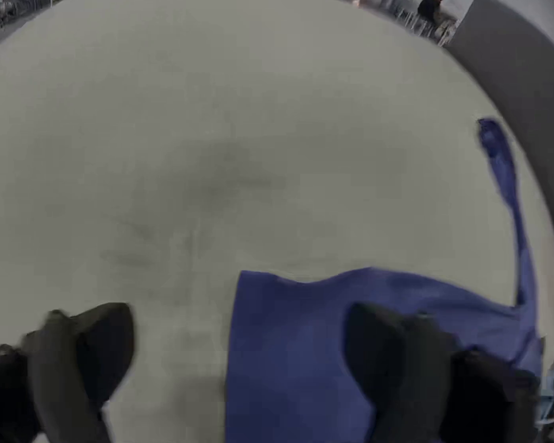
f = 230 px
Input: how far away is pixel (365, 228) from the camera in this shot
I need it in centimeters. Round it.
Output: 18 cm from the camera.
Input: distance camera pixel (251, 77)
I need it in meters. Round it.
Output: Approximately 0.22 m.
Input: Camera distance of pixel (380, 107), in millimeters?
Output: 253 mm or so.
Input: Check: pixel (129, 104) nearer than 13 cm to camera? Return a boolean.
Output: False
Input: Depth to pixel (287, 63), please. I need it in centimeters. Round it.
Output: 25 cm from the camera.
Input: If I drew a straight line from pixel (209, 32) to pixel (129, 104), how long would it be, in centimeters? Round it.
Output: The distance is about 20 cm.
